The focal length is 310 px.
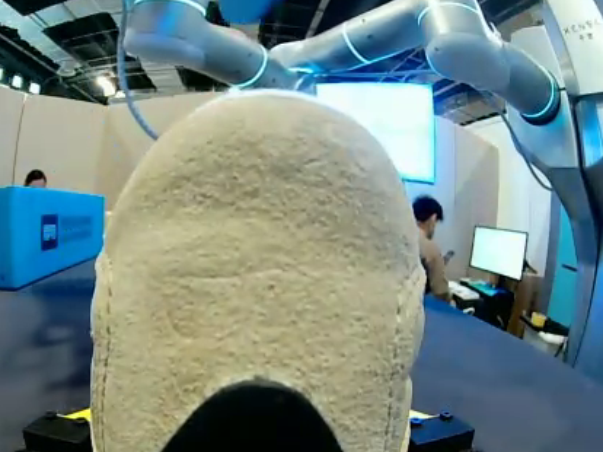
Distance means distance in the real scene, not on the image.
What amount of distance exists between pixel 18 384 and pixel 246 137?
0.192 m

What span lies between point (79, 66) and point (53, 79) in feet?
1.627

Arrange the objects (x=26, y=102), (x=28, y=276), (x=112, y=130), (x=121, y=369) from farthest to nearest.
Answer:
(x=112, y=130)
(x=26, y=102)
(x=28, y=276)
(x=121, y=369)

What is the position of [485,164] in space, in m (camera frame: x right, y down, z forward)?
(1.827, -0.682, 2.619)

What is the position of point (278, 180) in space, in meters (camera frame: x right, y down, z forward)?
(-0.004, -0.009, 0.057)

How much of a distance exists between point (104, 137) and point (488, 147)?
3.636m

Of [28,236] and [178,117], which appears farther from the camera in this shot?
[178,117]

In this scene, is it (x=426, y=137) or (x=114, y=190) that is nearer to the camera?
(x=426, y=137)

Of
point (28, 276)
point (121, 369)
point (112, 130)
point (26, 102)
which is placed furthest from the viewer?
point (112, 130)

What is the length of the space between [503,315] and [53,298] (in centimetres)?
262.5

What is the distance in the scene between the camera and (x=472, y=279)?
2.410 meters

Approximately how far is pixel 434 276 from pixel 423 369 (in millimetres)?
1619

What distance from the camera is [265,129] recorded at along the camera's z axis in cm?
5.8

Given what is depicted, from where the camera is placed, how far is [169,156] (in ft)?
0.186

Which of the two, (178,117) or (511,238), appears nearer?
(511,238)

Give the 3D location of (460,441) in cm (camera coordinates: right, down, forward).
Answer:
(4.7, 5.4, 6.0)

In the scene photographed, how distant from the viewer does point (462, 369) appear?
8.46 inches

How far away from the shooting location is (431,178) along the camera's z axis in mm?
1736

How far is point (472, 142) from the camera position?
8.303ft

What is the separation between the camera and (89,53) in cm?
323.6

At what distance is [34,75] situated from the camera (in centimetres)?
295.9

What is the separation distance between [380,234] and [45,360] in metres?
0.221

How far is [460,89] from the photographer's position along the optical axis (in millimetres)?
3261
